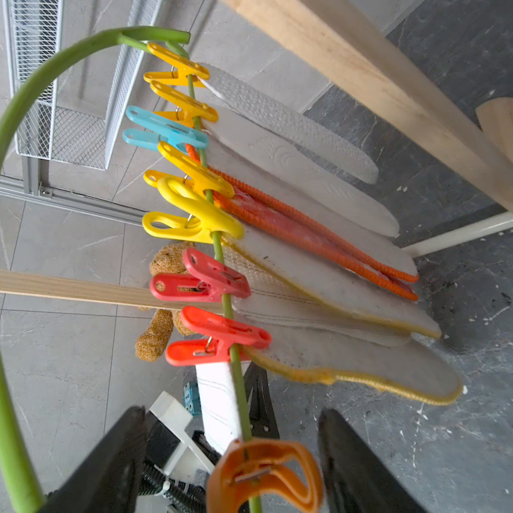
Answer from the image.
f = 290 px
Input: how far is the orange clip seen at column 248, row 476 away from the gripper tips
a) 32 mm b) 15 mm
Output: b
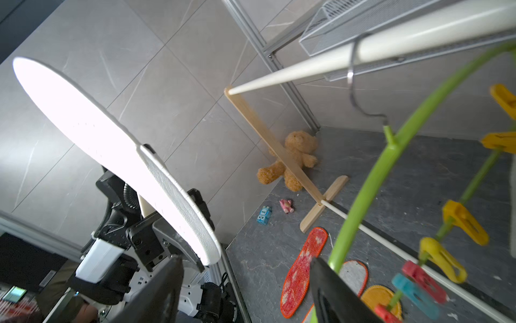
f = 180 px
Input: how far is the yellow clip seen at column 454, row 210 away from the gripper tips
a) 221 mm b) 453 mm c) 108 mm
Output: a
